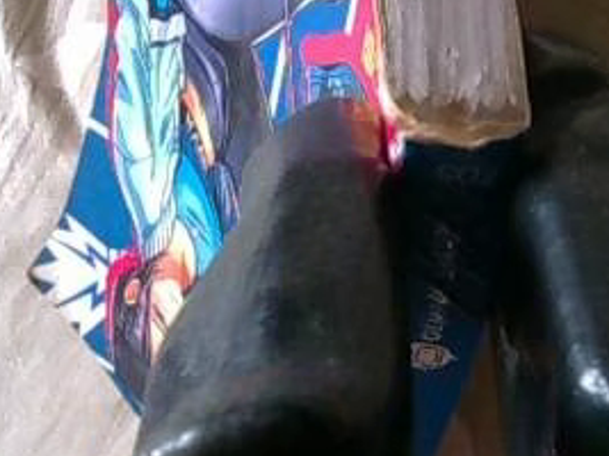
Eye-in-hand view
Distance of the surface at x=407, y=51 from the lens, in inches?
2.9 in
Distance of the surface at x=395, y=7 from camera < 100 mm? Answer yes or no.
yes
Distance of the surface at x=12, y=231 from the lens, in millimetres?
290 mm
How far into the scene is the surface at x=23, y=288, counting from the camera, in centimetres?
28.9 cm
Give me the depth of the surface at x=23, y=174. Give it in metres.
0.281 m
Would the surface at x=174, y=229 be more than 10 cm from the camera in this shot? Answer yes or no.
yes
